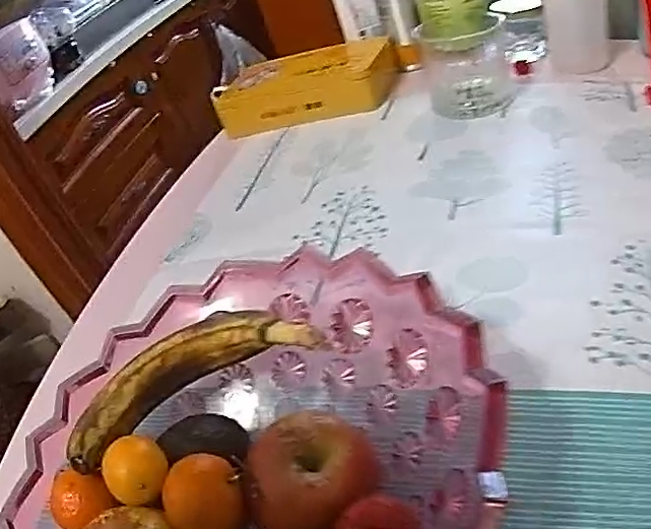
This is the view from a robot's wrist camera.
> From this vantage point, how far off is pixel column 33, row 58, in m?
1.337 m
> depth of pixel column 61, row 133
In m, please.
1.381 m
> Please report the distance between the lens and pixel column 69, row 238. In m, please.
1.319 m
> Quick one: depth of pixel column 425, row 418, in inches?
11.1 in
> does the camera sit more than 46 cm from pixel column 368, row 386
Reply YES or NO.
NO
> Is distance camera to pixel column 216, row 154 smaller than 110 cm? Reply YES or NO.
YES
